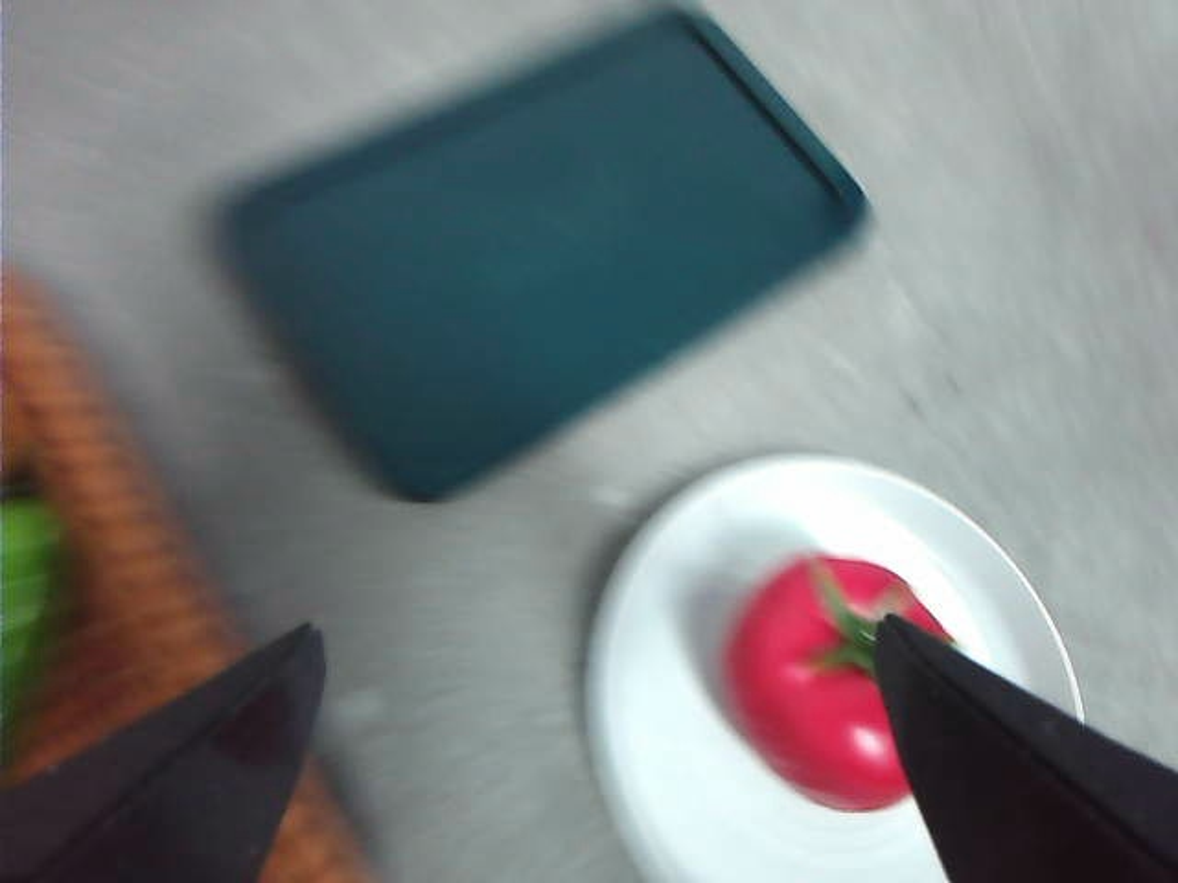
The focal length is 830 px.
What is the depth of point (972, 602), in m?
0.343
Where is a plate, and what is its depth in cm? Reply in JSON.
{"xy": [705, 814], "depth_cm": 30.2}
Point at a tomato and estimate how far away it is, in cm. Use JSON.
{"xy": [803, 694], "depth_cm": 26.9}
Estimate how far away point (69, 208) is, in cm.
35.2
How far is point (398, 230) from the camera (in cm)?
37.0
